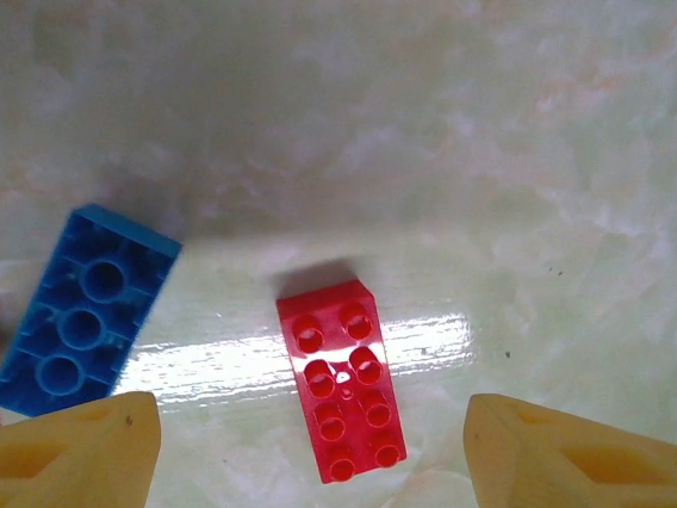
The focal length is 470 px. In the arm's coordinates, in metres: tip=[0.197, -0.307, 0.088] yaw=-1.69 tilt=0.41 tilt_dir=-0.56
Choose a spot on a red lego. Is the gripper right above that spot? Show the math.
Red lego: at (342, 381)
Where the gripper would land: (278, 302)
Offset right in the picture ≈ 0.021 m
Offset up in the picture ≈ -0.026 m
Picture right, in the arm's axes = (cos(yaw), sin(yaw)) = (cos(-1.69), sin(-1.69)) = (-0.119, -0.993)
Picture up, in the arm's axes = (-sin(yaw), cos(yaw)) = (0.993, -0.119)
Move = offset right * picture right + offset up * picture up = 0.021 * (-0.119, -0.993) + (-0.026) * (0.993, -0.119) = (-0.028, -0.018) m
Goal = tip + move = (0.197, -0.307) + (-0.028, -0.018) = (0.169, -0.325) m
Distance to move = sqrt((-0.028)^2 + (-0.018)^2) = 0.033 m
Lined up (within 0.02 m)? 0.033 >= 0.02, so no
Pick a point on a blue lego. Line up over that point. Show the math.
Blue lego: at (84, 311)
Where the gripper would land: (278, 302)
Offset right in the picture ≈ -0.060 m
Offset up in the picture ≈ 0.002 m
Picture right, in the arm's axes = (cos(yaw), sin(yaw)) = (cos(-1.69), sin(-1.69)) = (-0.119, -0.993)
Picture up, in the arm's axes = (-sin(yaw), cos(yaw)) = (0.993, -0.119)
Move = offset right * picture right + offset up * picture up = -0.060 * (-0.119, -0.993) + 0.002 * (0.993, -0.119) = (0.009, 0.059) m
Goal = tip + move = (0.197, -0.307) + (0.009, 0.059) = (0.206, -0.248) m
Distance to move = sqrt(0.009^2 + 0.059^2) = 0.060 m
Lined up already (within 0.02 m)? 0.060 >= 0.02, so no
